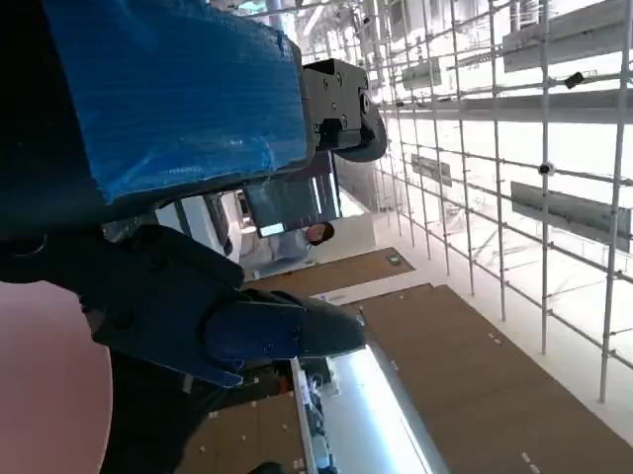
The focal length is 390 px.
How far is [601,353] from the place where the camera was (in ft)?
9.45

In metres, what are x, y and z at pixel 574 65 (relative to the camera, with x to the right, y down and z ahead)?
(1.668, -1.122, 2.473)

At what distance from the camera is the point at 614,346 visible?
9.038 feet

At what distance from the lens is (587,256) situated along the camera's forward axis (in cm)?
286.9

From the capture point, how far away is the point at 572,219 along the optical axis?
288.4 centimetres

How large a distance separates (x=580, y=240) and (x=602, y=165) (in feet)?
2.06

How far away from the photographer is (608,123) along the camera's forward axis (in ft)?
7.60

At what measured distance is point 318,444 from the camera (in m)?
2.50

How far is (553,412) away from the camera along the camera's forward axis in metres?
2.38

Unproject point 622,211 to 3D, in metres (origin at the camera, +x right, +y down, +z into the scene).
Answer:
(1.991, -0.180, 2.486)

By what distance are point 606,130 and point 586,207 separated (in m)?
0.57

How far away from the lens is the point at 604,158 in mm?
2496

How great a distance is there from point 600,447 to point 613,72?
2143 mm

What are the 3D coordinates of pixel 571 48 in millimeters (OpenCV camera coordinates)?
(1585, -1183, 2378)

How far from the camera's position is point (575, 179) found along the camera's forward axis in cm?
276.2

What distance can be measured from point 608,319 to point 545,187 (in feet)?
3.50

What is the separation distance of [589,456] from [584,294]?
4.221 ft
